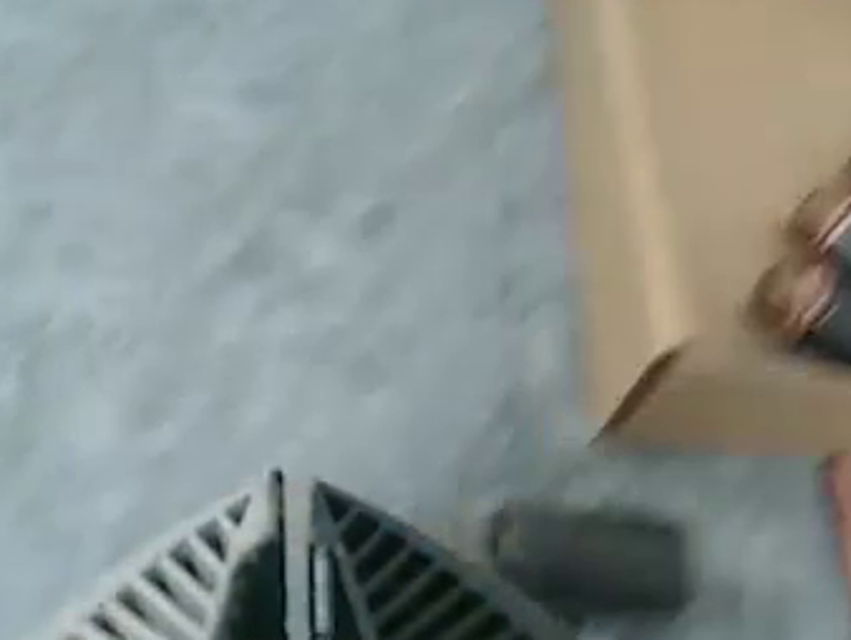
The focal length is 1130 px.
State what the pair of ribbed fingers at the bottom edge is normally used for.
They are used for gripping and picking up objects.

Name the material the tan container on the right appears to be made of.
Brown cardboard

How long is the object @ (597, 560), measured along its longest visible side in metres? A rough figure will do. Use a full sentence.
The longest side of the object @ (597, 560) is approximately 0.03 metres.

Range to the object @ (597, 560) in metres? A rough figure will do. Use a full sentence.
The distance from the camera to the object @ (597, 560) is 0.17 metres.

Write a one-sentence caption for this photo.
A gripper with ribbed fingers hovers over a mottled pale grey surface, near a dark object and an open tan container.

